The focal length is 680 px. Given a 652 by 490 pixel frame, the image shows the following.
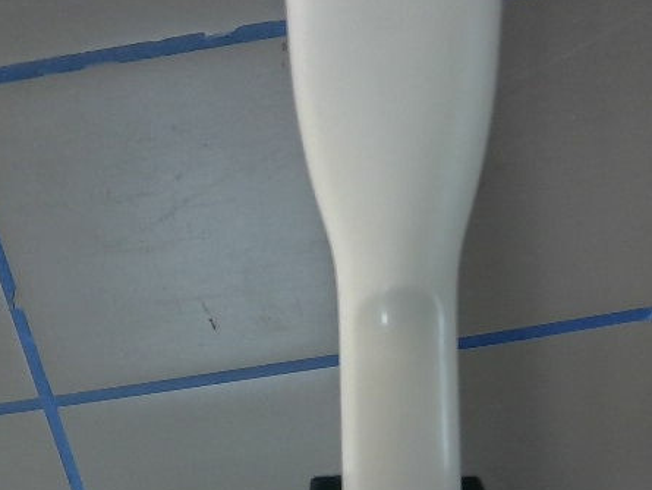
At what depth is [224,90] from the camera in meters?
0.452

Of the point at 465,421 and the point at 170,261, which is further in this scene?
the point at 465,421

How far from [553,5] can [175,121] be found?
25.4 cm

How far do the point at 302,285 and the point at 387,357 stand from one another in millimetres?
362

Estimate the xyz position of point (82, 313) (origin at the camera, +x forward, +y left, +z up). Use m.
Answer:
(0.500, 0.178, -0.050)

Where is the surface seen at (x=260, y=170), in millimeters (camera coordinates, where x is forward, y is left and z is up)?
(468, 45, 50)

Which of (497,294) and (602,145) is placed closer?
(602,145)

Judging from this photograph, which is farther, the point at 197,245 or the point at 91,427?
the point at 91,427

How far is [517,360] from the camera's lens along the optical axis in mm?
510

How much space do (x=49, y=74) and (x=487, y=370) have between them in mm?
371

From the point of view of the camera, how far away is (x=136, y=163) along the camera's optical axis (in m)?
0.467

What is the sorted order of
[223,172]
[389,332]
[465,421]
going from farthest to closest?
[465,421], [223,172], [389,332]

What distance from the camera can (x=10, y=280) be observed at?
0.492m

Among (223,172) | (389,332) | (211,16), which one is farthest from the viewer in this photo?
(223,172)

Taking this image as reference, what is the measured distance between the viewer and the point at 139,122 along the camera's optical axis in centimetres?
45.8

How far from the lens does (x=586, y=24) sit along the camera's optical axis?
0.437 meters

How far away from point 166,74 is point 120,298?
163 mm

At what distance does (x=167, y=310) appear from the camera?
499 millimetres

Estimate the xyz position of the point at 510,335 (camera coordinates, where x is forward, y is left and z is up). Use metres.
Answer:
(0.504, -0.138, -0.068)

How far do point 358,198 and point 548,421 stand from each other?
0.453 m

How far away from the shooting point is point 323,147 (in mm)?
133

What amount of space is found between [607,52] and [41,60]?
14.35 inches

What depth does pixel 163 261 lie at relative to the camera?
1.601 feet
